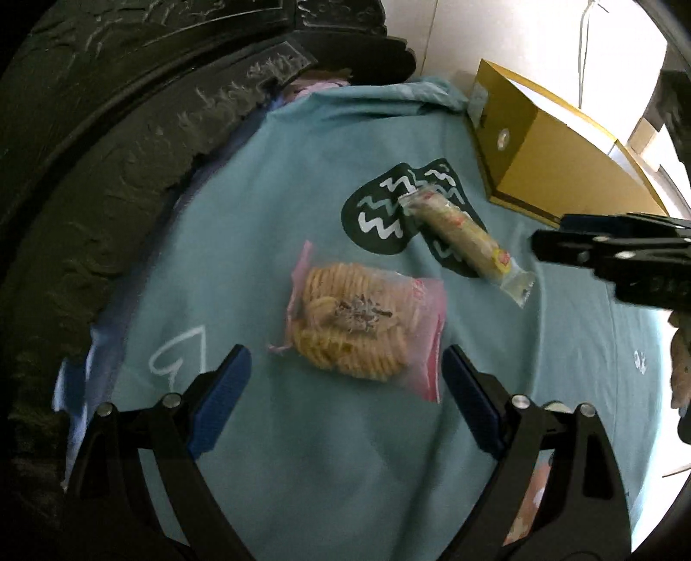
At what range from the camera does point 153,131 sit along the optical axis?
0.447 feet

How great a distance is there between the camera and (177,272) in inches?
6.21

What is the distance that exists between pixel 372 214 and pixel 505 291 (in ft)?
0.43

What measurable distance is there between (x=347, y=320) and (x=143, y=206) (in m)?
0.15

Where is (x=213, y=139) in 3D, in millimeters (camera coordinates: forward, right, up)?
(183, -110, 114)

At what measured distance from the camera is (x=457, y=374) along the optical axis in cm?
9.3

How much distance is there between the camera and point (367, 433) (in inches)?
5.38

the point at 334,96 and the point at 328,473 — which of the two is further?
the point at 334,96

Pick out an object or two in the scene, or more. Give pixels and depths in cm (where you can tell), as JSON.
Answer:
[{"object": "pink biscuit packet", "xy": [362, 324], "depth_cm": 14.7}, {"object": "teal cloth", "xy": [281, 215], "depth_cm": 21.5}, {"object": "yellow box", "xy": [552, 159], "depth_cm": 17.7}, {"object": "pale wall", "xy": [518, 34]}]

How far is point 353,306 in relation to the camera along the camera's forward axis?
151mm

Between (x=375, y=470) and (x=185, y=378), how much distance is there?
127mm

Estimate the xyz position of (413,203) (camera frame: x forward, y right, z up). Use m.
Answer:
(0.217, 0.059, 0.061)

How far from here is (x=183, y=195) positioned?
0.556 ft

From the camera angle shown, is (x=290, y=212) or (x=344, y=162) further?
(x=344, y=162)

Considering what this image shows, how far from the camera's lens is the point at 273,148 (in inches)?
9.61

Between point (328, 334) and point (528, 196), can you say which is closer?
point (328, 334)

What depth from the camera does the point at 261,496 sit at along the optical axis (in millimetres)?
108

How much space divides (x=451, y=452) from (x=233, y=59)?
39.2 centimetres
